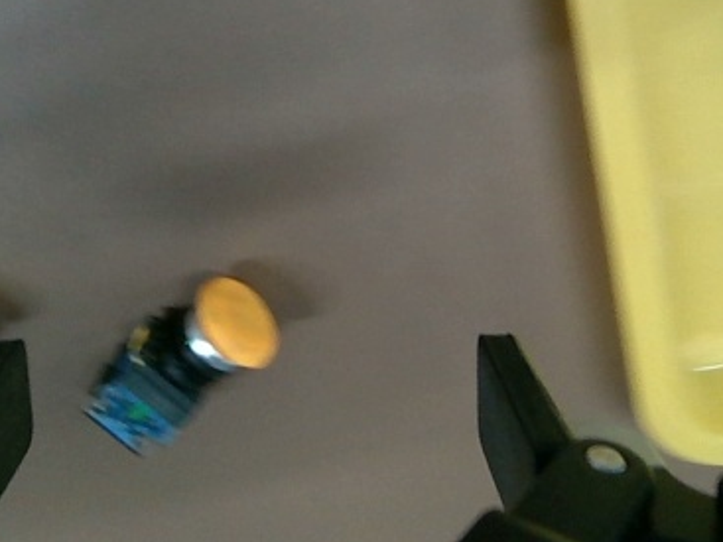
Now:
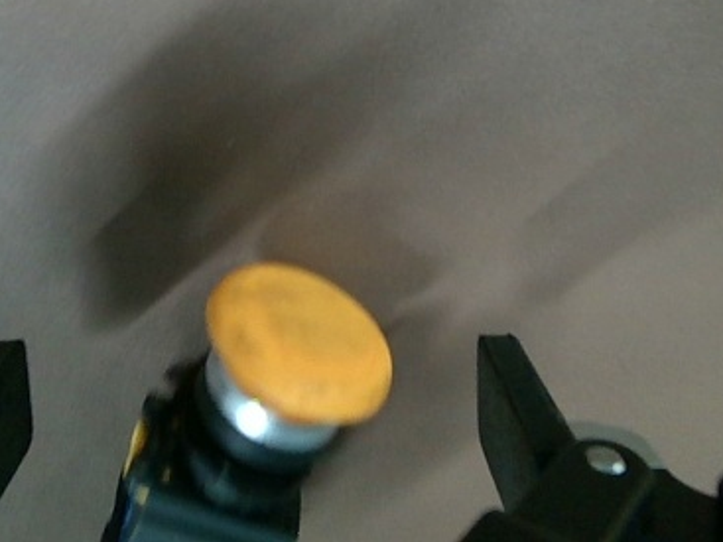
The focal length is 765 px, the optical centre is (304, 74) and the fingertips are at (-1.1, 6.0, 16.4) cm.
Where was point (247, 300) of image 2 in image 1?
[218, 297]
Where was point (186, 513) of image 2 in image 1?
[155, 377]
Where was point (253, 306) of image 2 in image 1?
[220, 301]
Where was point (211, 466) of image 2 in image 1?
[176, 362]
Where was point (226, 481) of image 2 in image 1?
[181, 370]
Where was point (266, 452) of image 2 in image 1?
[203, 365]
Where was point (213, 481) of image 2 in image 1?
[174, 368]
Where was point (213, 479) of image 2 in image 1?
[174, 367]
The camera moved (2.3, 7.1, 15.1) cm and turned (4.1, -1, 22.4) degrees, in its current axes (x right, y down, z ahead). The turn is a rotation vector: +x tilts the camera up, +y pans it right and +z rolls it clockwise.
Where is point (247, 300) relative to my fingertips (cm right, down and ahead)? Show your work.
Match in image 1: (218, 297)
Lens distortion: small
Without the rotation = (218, 297) rotated by (-4.1, 1, -22.4) degrees = (334, 370)
Disparity in x = 334 - 247 = 87 px
Pixels from centre = 334 - 304 = 30 px
Depth = (focal length * move right - pixels from centre * move ahead) / disparity = (765 * 2.3 - 30 * 15.1) / 87 = (1759.5 - 453) / 87 = 1306.5 / 87 = 15.0 cm
Right of the camera = (x - centre x) * depth / focal length = (247 - 304) * 15.0 / 765 = -1.1 cm
Down from the camera = (y - centre y) * depth / focal length = (300 - 74) * 15.0 / 765 = 4.4 cm
From the fingertips = (right, down, depth) - fingertips = (-1.1, 4.4, 15.0) - (-1.1, 6.0, 16.4) = (0.0, -1.6, -1.4) cm
If I closed now, would that point be between the fingertips? maybe
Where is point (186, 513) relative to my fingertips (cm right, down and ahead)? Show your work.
Match in image 1: (155, 377)
Lens distortion: small
Without the rotation = (155, 377) rotated by (-4.1, 1, -22.4) degrees = (305, 473)
Disparity in x = 305 - 186 = 119 px
Pixels from centre = 305 - 304 = 1 px
Depth = (focal length * move right - pixels from centre * move ahead) / disparity = (765 * 2.3 - 1 * 15.1) / 119 = (1759.5 - 15.1) / 119 = 1744.4 / 119 = 14.7 cm
Right of the camera = (x - centre x) * depth / focal length = (186 - 304) * 14.7 / 765 = -2.3 cm
Down from the camera = (y - centre y) * depth / focal length = (513 - 74) * 14.7 / 765 = 8.4 cm
From the fingertips = (right, down, depth) - fingertips = (-2.3, 8.4, 14.7) - (-1.1, 6.0, 16.4) = (-1.2, 2.4, -1.7) cm
If I closed now, would that point be between the fingertips? no
